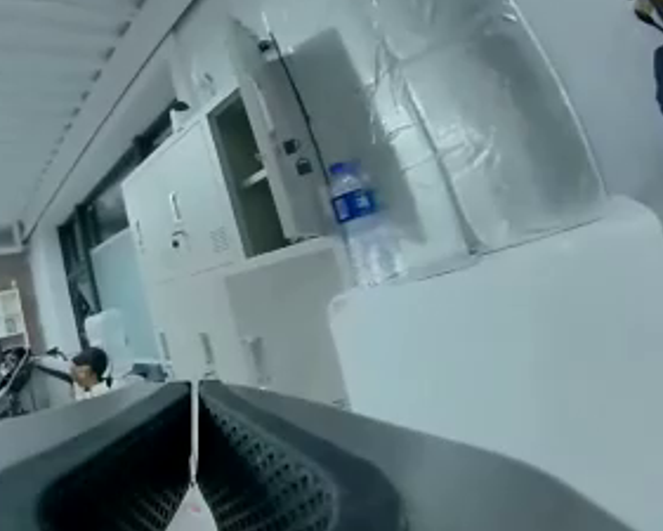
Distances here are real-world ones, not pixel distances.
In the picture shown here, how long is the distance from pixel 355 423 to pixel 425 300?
1.587 feet

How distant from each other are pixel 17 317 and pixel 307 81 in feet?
15.028

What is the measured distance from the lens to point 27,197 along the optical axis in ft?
9.783

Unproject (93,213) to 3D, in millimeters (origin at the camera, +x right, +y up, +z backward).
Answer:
(-2455, 501, -3136)

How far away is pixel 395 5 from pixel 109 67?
6.620ft

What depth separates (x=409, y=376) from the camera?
58.6cm

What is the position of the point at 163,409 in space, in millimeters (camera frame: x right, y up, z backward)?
(-43, -42, -89)

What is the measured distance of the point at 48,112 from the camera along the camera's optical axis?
1836mm

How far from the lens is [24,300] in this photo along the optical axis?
331.8 centimetres

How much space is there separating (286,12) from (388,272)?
0.581 m

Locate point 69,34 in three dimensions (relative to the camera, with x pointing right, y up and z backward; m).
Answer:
(-1.332, 1.263, -1.309)

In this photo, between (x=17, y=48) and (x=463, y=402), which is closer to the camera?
(x=463, y=402)

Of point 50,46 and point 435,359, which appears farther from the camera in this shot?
point 50,46

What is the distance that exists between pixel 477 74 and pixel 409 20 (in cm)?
15.1

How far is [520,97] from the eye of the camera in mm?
511

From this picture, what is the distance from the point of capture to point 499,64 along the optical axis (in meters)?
0.511

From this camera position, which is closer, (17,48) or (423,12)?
(423,12)

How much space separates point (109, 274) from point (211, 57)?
2.562 metres

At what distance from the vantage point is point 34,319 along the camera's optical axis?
11.124ft

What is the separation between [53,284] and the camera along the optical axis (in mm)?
3282

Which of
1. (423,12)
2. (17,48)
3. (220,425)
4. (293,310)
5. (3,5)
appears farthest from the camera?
(17,48)

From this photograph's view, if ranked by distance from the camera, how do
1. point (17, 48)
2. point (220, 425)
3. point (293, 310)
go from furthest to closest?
point (17, 48), point (293, 310), point (220, 425)

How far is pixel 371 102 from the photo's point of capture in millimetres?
637
